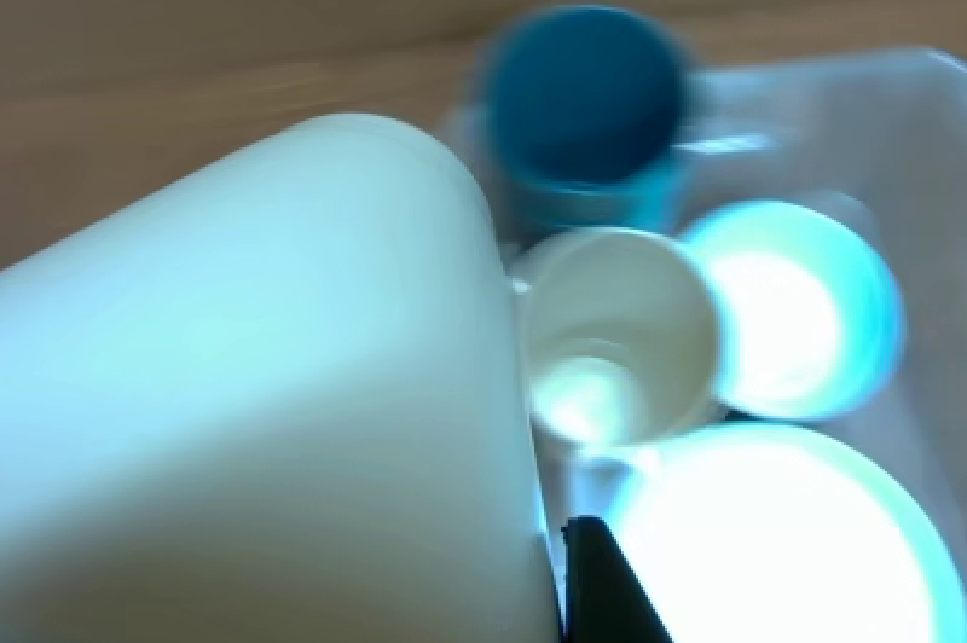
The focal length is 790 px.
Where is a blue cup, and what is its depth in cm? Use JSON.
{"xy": [586, 93], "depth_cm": 36.0}
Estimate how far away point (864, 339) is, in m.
0.426
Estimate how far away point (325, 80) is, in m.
0.571
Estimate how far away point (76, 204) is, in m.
0.534
